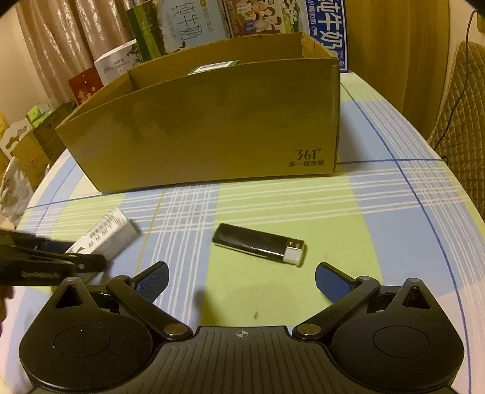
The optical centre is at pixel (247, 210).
(1) How is the black lighter positioned relative to the camera? Give its x, y, z in meters, where the axes are x right, y down, z forward.
Solution: [0.013, 0.029, 0.188]
